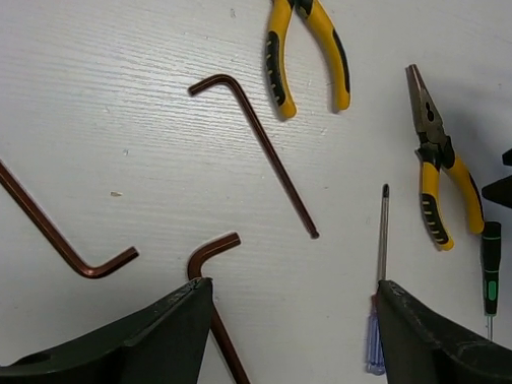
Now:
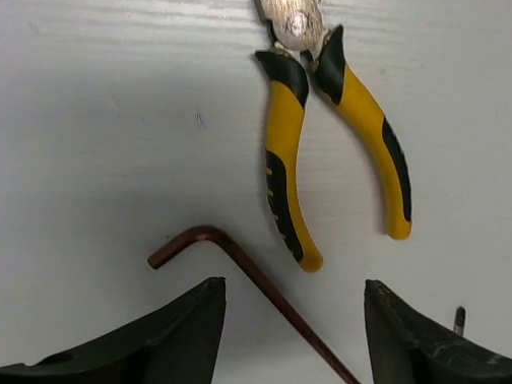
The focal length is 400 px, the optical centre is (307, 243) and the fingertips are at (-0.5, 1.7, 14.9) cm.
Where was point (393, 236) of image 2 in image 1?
[339, 109]
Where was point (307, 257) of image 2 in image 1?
[287, 102]
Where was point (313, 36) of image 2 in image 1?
out of view
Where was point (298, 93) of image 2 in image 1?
[289, 0]
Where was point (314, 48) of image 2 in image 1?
out of view
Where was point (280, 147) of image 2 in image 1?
[277, 27]
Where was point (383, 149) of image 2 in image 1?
[333, 44]
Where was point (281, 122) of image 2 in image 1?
[279, 12]
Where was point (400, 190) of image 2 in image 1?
[343, 70]
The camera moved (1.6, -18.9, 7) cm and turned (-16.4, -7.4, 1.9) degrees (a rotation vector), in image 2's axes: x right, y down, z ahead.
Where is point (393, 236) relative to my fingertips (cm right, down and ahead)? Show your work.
Same point in image 1: (339, 109)
Lens distortion: small
Without the rotation = (339, 109) rotated by (16.4, 7.4, -1.9) degrees = (394, -43)
Parallax in y = -43 - 236 = -279 px
Pixels from centre = -43 - 243 = -286 px
Depth = (focal length * move down - pixels from centre * move ahead) / parallax = (400 * (-18.9) - (-286) * 7) / (-279) = (-7560 - (-2002)) / (-279) = -5558 / (-279) = 19.9 cm
Right of the camera = (x - centre x) * depth / focal length = (393 - 307) * 19.9 / 400 = 4.3 cm
Down from the camera = (y - centre y) * depth / focal length = (236 - 243) * 19.9 / 400 = -0.3 cm
From the fingertips = (right, down, depth) - fingertips = (4.3, -0.3, 19.9) - (-0.5, 1.7, 14.9) = (4.8, -2.0, 5.0) cm
Between the fingers? no
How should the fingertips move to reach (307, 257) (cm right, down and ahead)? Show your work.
Same point in image 1: (287, 102)
Lens distortion: small
Without the rotation = (287, 102) rotated by (16.4, 7.4, -1.9) degrees = (333, -46)
Parallax in y = -46 - 257 = -303 px
Pixels from centre = -46 - 243 = -289 px
Depth = (focal length * move down - pixels from centre * move ahead) / parallax = (400 * (-18.9) - (-289) * 7) / (-303) = (-7560 - (-2023)) / (-303) = -5537 / (-303) = 18.3 cm
Right of the camera = (x - centre x) * depth / focal length = (307 - 307) * 18.3 / 400 = 0.0 cm
Down from the camera = (y - centre y) * depth / focal length = (257 - 243) * 18.3 / 400 = 0.6 cm
From the fingertips = (right, down, depth) - fingertips = (0.0, 0.6, 18.3) - (-0.5, 1.7, 14.9) = (0.5, -1.1, 3.4) cm
Between the fingers? no
